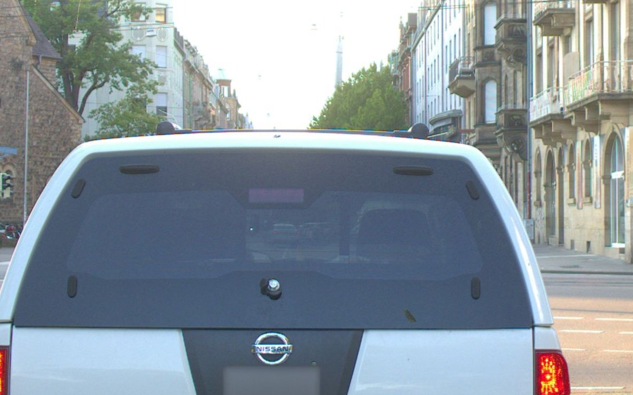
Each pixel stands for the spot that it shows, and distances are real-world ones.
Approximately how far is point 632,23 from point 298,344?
50.6m

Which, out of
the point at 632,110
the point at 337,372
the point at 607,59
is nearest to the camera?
the point at 337,372

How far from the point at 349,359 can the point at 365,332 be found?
0.10 metres

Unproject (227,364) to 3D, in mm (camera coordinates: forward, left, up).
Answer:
(5256, 252, -470)

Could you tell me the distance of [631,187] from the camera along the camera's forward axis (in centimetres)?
5567

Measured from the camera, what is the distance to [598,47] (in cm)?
6091

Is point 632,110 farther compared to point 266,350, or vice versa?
point 632,110

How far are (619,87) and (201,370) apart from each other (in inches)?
2034

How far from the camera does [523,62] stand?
254ft

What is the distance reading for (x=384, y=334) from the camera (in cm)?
530

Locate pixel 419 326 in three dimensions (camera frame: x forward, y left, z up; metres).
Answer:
(5.32, -0.30, -0.37)

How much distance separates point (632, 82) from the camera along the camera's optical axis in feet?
179

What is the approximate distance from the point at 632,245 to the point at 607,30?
30.4 ft

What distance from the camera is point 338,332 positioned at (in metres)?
5.32

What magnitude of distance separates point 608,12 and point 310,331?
54.4m

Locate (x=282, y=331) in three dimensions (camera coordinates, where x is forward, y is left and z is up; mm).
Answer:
(5295, 98, -380)

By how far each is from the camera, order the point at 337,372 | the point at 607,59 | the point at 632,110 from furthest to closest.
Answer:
the point at 607,59
the point at 632,110
the point at 337,372

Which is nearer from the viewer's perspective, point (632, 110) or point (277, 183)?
point (277, 183)

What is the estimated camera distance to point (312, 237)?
6318 millimetres

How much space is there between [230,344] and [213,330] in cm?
6

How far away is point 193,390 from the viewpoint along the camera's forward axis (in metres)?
5.28

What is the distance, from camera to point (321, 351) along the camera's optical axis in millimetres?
5256
